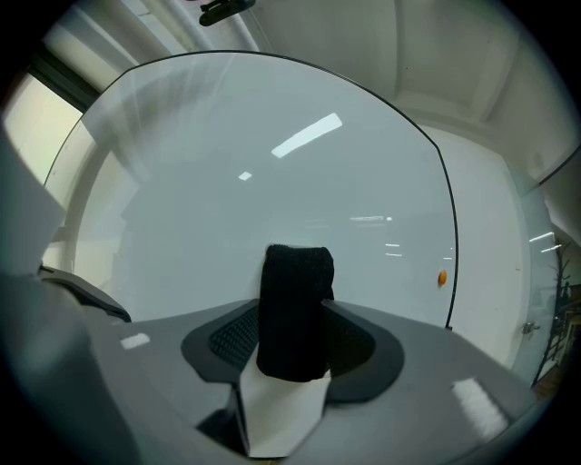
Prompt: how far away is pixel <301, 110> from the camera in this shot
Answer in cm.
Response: 18.2

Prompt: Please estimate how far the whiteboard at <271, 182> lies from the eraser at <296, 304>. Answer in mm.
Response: 120

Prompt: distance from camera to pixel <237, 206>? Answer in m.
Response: 0.129

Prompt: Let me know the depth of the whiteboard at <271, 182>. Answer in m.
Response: 0.143

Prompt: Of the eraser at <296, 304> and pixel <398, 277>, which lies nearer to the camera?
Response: eraser at <296, 304>

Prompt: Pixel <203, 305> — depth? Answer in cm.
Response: 10.4

